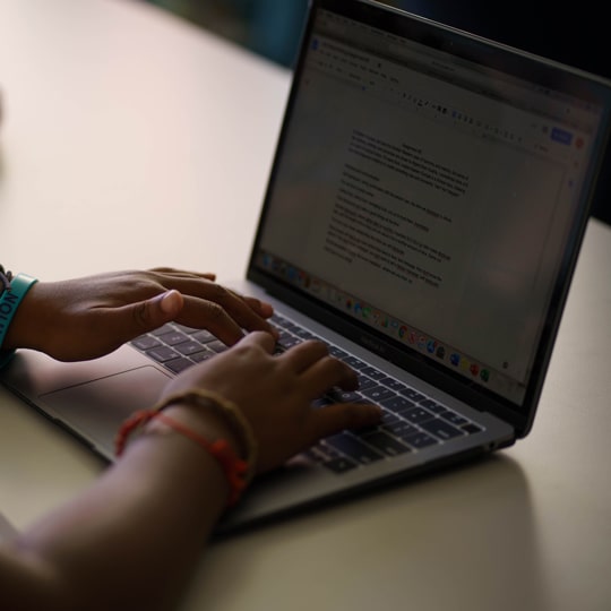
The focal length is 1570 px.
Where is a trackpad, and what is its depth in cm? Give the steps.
Position in the image: (105, 404)
Edge pixels: (60, 421), (170, 378)
Size in pixels = √((170 - 60)² + (421 - 378)²) = 118 px
True size ≈ 6.9 cm
Distance = focal length × true size / size in pixels = 1570 × 6.9 / 118 = 91.8 cm
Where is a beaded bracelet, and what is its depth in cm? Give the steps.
Position in the image: (214, 448)
Edge pixels: (138, 411), (256, 458)
Size in pixels = √((256 - 138)² + (458 - 411)²) = 127 px
True size ≈ 6.7 cm
Distance = focal length × true size / size in pixels = 1570 × 6.7 / 127 = 82.8 cm
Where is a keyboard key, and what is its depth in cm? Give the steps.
Position in the image: (353, 448)
Edge pixels: (327, 437), (379, 458)
Size in pixels = √((379 - 327)² + (458 - 437)²) = 56 px
True size ≈ 3.2 cm
Distance = focal length × true size / size in pixels = 1570 × 3.2 / 56 = 89.7 cm
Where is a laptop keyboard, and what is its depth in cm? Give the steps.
Position in the image: (372, 386)
Edge pixels: (142, 335), (481, 430)
Size in pixels = √((481 - 142)² + (430 - 335)²) = 352 px
True size ≈ 21.1 cm
Distance = focal length × true size / size in pixels = 1570 × 21.1 / 352 = 94.1 cm
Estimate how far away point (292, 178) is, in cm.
109.5
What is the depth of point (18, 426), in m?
0.91
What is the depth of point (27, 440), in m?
0.90
